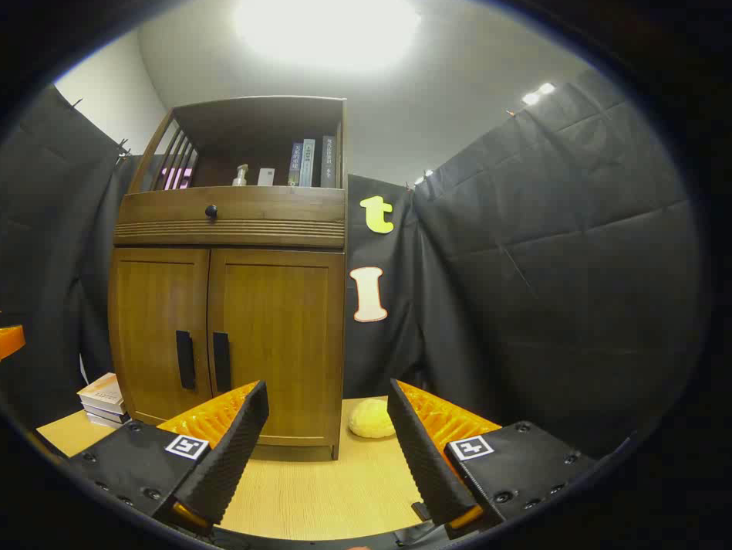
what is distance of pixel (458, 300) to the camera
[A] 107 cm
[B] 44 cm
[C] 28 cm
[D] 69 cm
[A]
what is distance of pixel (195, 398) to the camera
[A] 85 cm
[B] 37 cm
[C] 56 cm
[B]
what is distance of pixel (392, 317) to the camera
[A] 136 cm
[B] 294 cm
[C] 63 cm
[A]
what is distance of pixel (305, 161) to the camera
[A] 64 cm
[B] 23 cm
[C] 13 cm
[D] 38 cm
[A]
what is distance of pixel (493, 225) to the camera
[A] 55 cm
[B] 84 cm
[B]
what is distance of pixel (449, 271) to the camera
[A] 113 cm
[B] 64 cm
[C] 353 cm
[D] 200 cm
[A]
